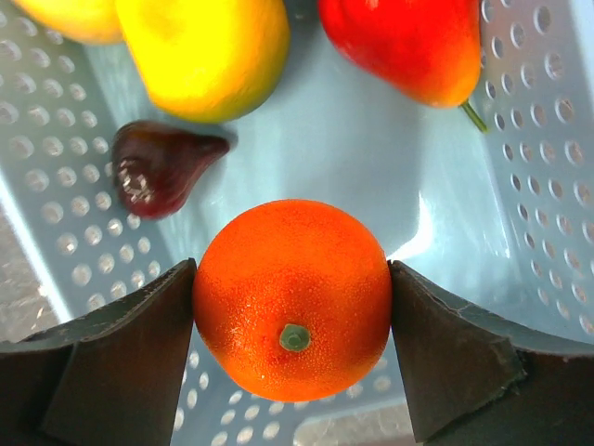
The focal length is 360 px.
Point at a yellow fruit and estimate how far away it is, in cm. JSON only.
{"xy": [209, 56], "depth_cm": 14.3}
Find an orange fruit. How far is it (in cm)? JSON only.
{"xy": [293, 283], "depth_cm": 11.1}
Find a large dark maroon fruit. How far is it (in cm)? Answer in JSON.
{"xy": [160, 158], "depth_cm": 17.4}
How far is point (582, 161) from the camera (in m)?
0.121
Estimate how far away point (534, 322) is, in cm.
18.6
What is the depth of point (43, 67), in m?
0.175
